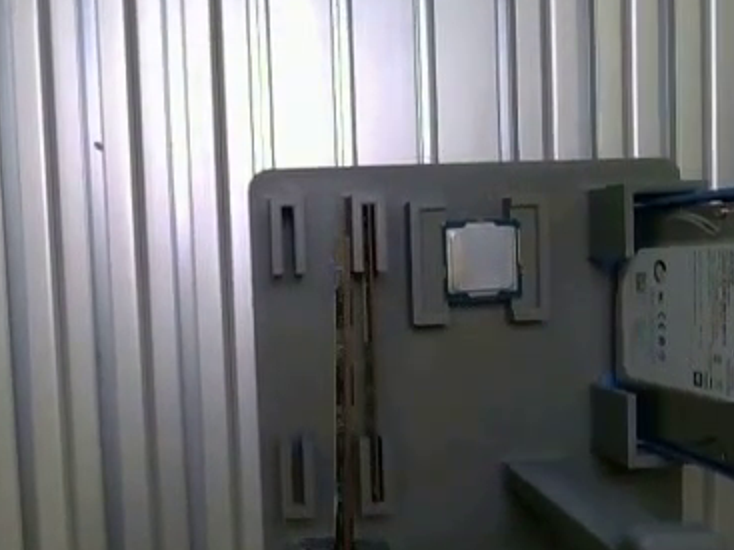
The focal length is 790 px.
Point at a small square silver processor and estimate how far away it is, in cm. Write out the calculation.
Location: (483, 271)
Edges: (483, 221), (483, 301)
Span in the image = 301 − 221 = 80 px
True span ≈ 3.6 cm
Depth = focal length × true span / span in the image = 790 × 3.6 / 80 = 35.5 cm
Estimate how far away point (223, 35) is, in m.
0.370
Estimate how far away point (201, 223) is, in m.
0.374
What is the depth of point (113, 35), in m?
0.368
